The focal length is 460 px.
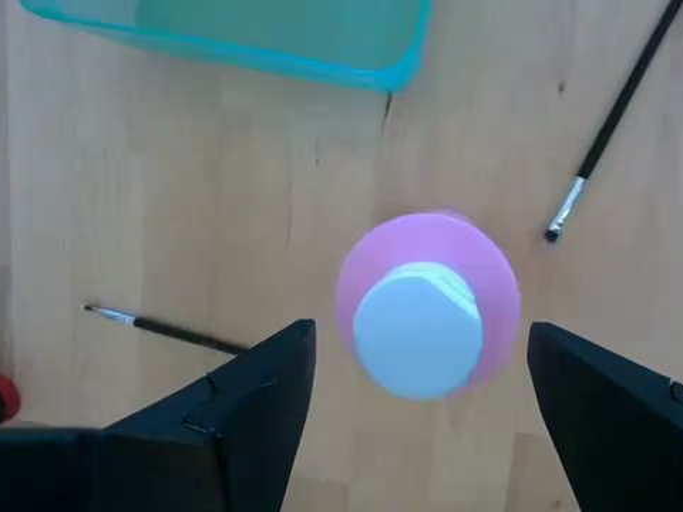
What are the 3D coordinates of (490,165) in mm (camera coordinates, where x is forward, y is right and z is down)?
(239, 79, -48)

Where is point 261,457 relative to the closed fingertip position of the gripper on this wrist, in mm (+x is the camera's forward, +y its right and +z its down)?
(-35, -32, 12)

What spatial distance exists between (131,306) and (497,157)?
23.8 centimetres

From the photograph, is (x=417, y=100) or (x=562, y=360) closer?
(x=562, y=360)

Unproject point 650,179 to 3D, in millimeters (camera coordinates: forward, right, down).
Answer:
(221, 158, -39)

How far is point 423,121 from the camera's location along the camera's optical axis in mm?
245

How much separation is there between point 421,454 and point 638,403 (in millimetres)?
224

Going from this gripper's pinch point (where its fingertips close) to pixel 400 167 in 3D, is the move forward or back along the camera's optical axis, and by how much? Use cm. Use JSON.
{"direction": "forward", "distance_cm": 14.2}

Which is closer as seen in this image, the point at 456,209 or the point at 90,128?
the point at 456,209

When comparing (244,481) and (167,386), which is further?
(167,386)

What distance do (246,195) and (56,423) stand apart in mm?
208

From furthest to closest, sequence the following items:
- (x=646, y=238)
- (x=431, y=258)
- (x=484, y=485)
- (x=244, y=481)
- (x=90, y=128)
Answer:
(x=90, y=128)
(x=484, y=485)
(x=646, y=238)
(x=431, y=258)
(x=244, y=481)

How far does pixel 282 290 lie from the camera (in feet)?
0.901

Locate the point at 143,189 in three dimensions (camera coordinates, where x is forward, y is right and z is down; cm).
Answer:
(28.8, -11.9, -4.0)

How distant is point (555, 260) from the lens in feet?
0.776

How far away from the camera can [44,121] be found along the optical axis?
298 millimetres

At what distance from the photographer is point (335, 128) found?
0.842 feet

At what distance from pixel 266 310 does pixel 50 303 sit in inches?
5.85

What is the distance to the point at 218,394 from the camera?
0.229 ft

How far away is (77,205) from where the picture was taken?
300mm

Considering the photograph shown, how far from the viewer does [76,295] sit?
307 millimetres

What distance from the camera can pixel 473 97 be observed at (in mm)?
237

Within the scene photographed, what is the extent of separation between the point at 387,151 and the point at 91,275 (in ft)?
0.664

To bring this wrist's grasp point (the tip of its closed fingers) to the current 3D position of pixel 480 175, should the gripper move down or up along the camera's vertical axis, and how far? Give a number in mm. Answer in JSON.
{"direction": "up", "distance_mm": 63}

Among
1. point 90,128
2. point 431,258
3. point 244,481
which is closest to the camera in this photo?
point 244,481

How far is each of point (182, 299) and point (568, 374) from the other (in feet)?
0.819

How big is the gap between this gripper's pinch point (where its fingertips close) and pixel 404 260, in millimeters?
20
